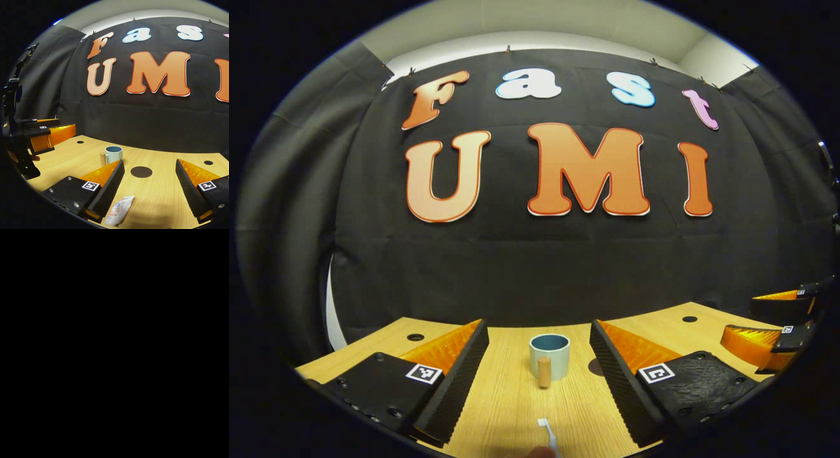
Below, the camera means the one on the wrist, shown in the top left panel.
[request] Measure the coaster at (x=141, y=171) to the cup at (x=113, y=154), straight line.
[reply] 0.140 metres
[request] Give me the range from the camera to the cup at (x=113, y=154).
[reply] 0.372 metres
[request] Which is farther away in this picture, the point at (x=118, y=183) or the coaster at (x=141, y=171)?
[reply] the coaster at (x=141, y=171)
[request] From where this photo was taken, how far away is the point at (x=112, y=89)?
[reply] 0.654 metres
[request] Is the camera closer to the point at (x=177, y=131) than to the point at (x=198, y=100)? True or false?
[reply] false
[request] Which sits in front relative to the camera, the point at (x=174, y=186) or the point at (x=167, y=68)?
[reply] the point at (x=174, y=186)
